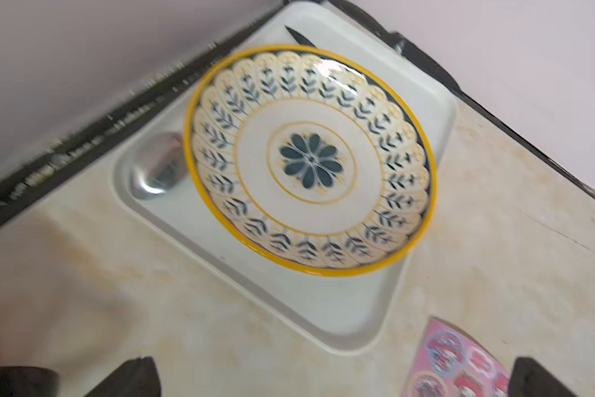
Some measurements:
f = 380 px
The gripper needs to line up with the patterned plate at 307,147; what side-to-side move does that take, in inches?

0.5 in to the left.

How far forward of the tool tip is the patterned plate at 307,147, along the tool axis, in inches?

Roughly 9.0 in.

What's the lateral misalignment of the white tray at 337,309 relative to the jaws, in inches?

0.4 in to the right.

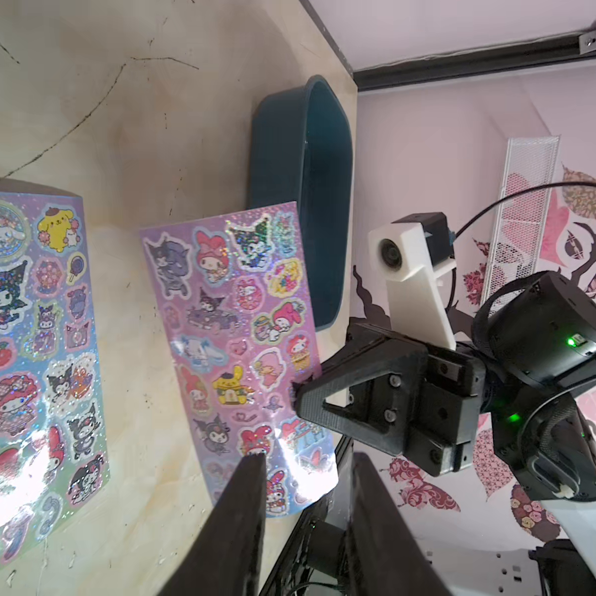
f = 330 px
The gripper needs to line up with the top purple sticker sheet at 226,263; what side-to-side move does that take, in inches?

1.4 in to the left.

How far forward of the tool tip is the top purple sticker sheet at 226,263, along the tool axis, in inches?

Roughly 3.2 in.

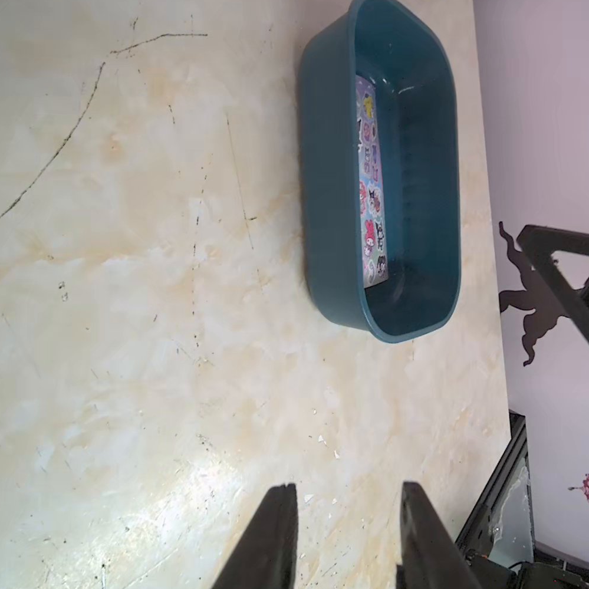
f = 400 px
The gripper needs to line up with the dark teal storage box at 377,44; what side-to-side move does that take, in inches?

1.3 in to the right.

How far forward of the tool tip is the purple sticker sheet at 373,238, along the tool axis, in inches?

Roughly 11.1 in.

